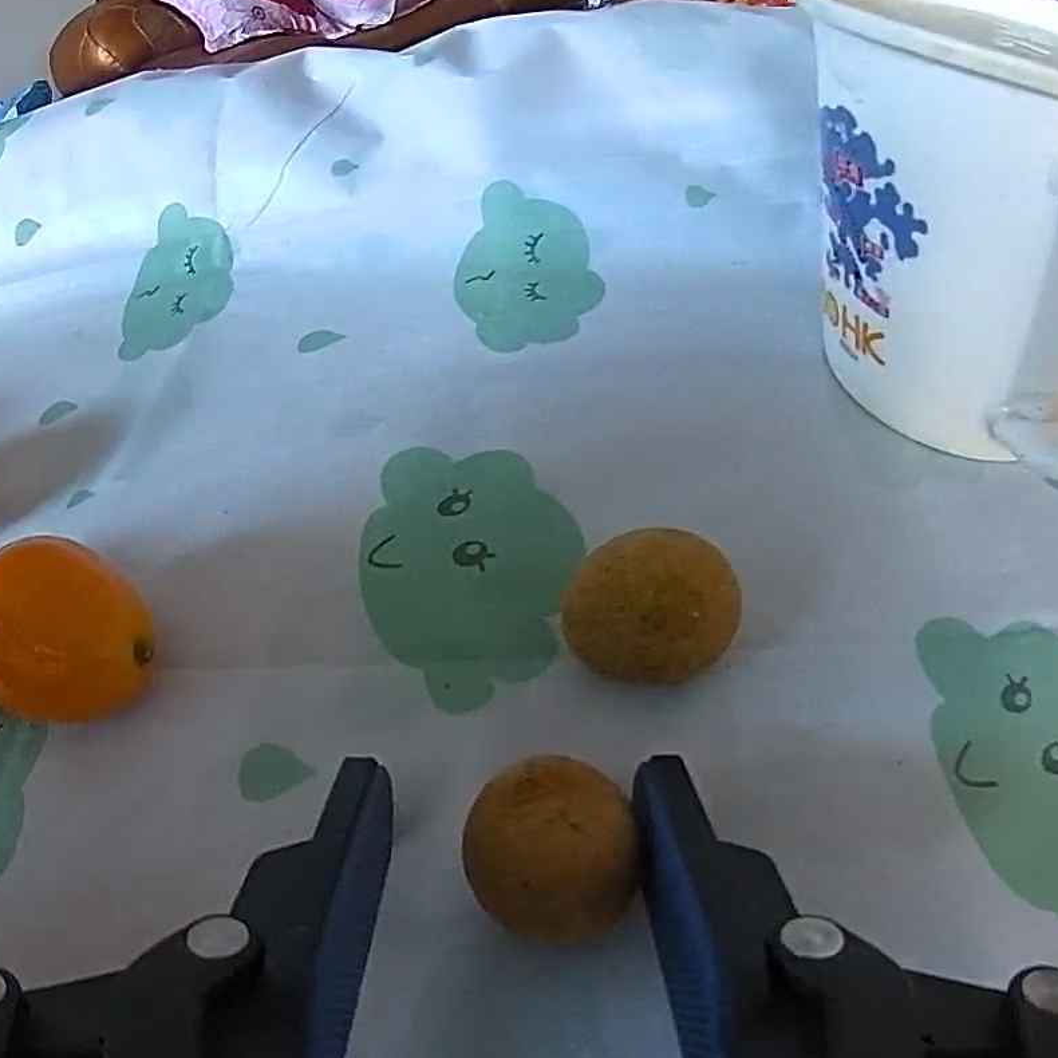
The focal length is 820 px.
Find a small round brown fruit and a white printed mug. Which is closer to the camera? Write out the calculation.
Small round brown fruit: at (655, 599), depth: about 12.9 cm
White printed mug: at (1013, 152), depth: about 10.8 cm
Comparison: 10.8 < 12.9
Answer: white printed mug
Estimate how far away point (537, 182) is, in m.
0.235
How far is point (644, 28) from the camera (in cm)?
23.1
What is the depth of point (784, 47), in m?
0.221
